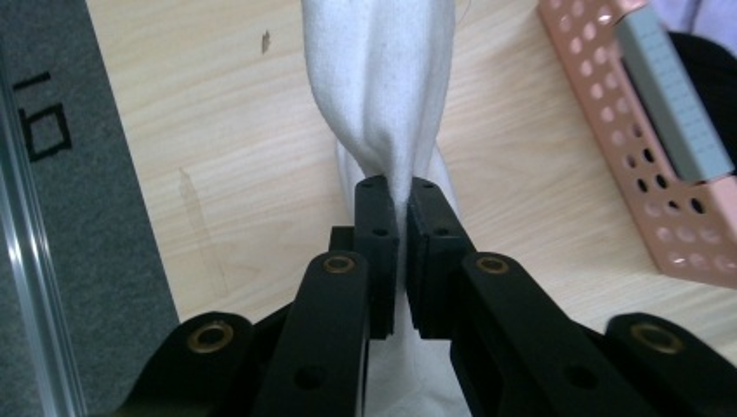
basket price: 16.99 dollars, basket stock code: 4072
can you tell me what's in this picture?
a black gripper is pinching a whitish piece of fabric above a light wood surface, with a pink holey basket on the right and a dark grey textured area on the left.
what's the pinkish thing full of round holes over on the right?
it looks like a perforated plastic basket.
How much more depth does the surface at (87, 18) have than the surface at (305, 317)? Tell me briefly.
Depth difference is 34.7 inches.
How much distance separates the camera from the surface at (567, 270)? Tell me briefly.
The camera is 9.2 inches from the surface at (567, 270).
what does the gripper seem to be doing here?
it seems to be picking up or moving a piece of cloth it has pinched between its jaws.
does the surface at (372, 258) sit further than 1.4 inches away from the lens
Return a boolean.
True
Which one is deeper in the image, the surface at (708, 306) or the white fabric sock at pixel (383, 89)? Tell me briefly.
Looks like the surface at (708, 306).
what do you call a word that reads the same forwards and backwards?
it's called a palindrome.
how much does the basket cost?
the basket costs 16.99 dollars.
